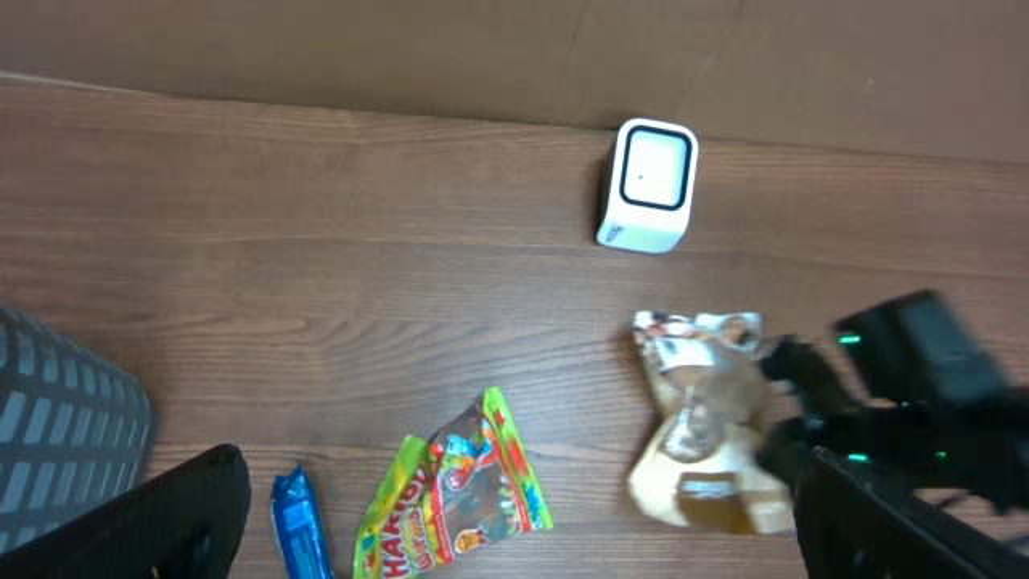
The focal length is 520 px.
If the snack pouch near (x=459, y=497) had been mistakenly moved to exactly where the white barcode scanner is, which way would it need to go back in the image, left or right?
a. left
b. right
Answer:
a
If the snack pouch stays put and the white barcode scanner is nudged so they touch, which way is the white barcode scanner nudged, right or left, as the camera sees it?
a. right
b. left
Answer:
b
